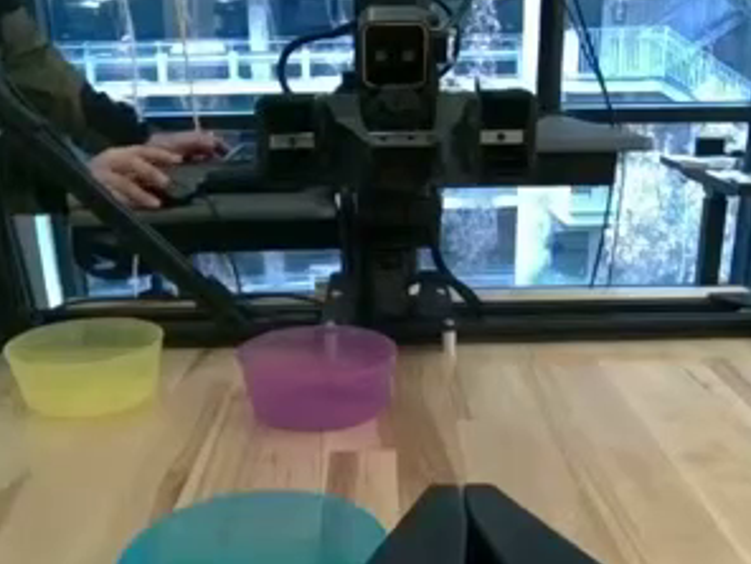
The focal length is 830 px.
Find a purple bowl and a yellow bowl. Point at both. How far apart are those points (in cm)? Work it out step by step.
Purple bowl: pixel (315, 367), depth: about 63.0 cm
Yellow bowl: pixel (84, 362), depth: about 66.5 cm
Difference in the image plane: about 19.1 cm
Depth difference = 66.5 - 63.0 = 3.5 cm
Straight-line distance = sqrt(difference in the image plane^2 + depth difference^2) = sqrt(19.1^2 + 3.5^2) = 19.4 cm
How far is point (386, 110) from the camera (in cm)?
56.4
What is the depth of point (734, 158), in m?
2.597
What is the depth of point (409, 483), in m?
0.509
